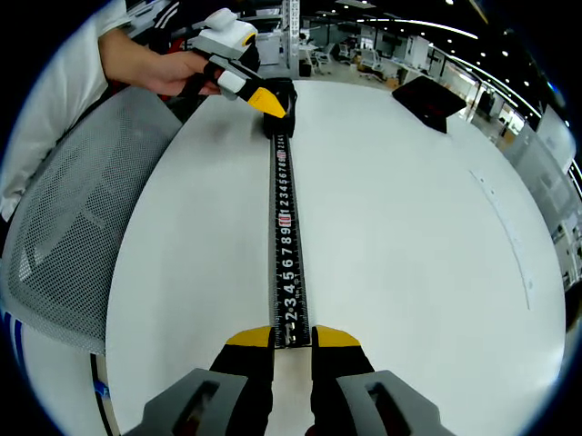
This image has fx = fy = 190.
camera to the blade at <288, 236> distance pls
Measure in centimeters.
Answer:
about 15.9 cm
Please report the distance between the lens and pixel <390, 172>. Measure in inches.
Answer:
about 8.7 in
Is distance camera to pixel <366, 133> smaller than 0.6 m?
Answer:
yes
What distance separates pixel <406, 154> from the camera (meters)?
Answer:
about 0.247 m
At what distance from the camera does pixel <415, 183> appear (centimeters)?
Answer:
about 21.3 cm
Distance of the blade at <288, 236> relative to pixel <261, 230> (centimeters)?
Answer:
about 2.9 cm
